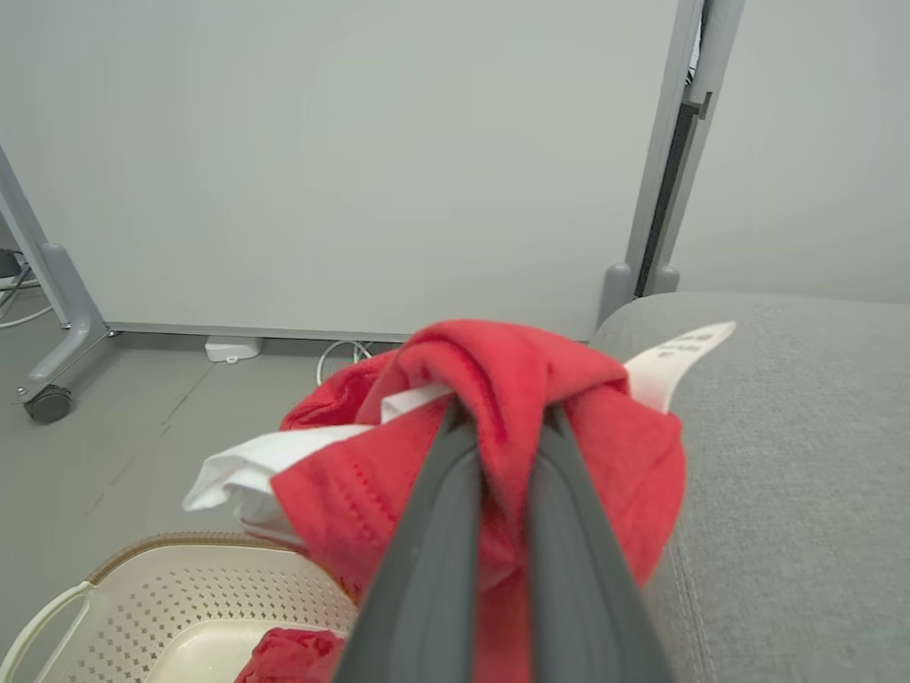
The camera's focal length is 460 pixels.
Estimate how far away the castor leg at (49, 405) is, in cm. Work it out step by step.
Actual size ≈ 6.9 cm
Edge pixels: (31, 419), (69, 391)
Size in the image = √((69 - 31)² + (419 - 391)²) = 47 px
Depth = focal length · actual size / size in the image = 460 · 6.9 / 47 = 67.5 cm
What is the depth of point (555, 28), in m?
0.551
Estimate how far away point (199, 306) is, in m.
0.803
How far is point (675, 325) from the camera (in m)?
0.427
